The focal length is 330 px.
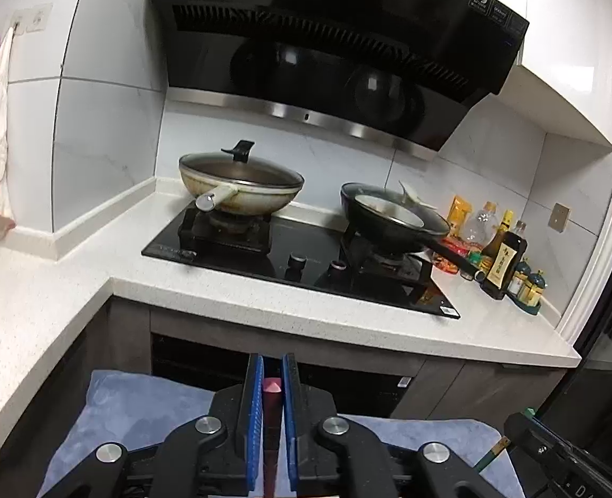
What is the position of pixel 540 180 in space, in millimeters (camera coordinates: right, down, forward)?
(989, -307, 1080)

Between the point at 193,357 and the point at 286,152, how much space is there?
710 millimetres

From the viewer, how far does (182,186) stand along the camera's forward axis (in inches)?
41.20

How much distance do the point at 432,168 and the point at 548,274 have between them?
603mm

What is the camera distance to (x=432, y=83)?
794 millimetres

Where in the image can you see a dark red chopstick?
(269,468)

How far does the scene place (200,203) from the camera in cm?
48.1

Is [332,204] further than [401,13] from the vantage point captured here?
Yes

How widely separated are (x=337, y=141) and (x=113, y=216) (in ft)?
2.380

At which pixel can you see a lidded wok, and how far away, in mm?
(242, 187), 680 mm

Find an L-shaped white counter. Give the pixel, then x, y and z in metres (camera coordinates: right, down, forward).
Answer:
(7, 314), at (-0.456, 0.090, 0.332)

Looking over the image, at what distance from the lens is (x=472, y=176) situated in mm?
1111

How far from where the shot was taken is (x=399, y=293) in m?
0.768

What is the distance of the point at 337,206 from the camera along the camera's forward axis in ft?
3.686

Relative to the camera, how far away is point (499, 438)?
0.456m

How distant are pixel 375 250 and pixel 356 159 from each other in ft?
1.179

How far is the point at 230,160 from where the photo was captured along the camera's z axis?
0.765m

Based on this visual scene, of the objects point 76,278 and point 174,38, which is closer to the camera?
point 76,278

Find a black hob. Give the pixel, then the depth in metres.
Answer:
(298, 261), 0.701 metres

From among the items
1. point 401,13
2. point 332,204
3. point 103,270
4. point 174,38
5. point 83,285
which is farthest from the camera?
point 332,204

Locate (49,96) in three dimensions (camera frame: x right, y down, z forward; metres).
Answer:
(-0.440, -0.287, 0.393)

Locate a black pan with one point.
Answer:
(392, 216)
